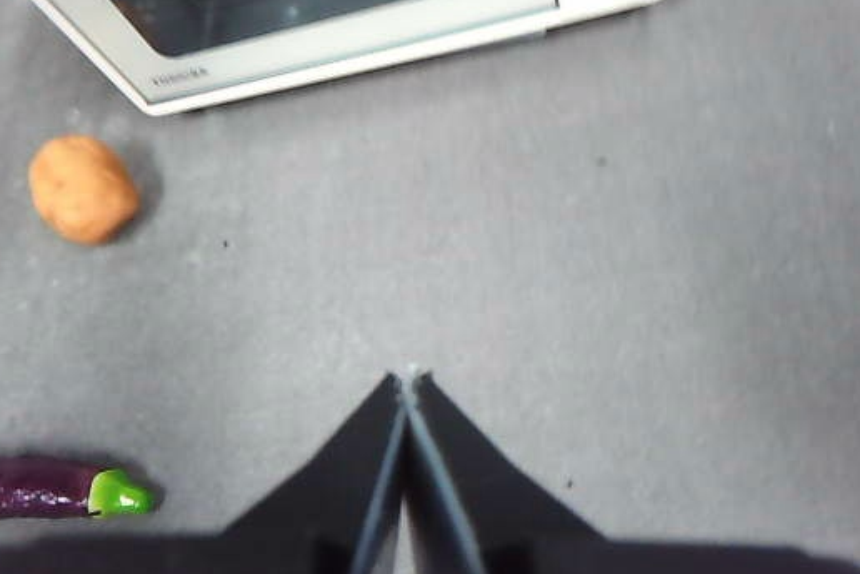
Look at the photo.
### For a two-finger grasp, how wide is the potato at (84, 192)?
approximately 7.3 cm

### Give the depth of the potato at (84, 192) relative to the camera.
approximately 48.5 cm

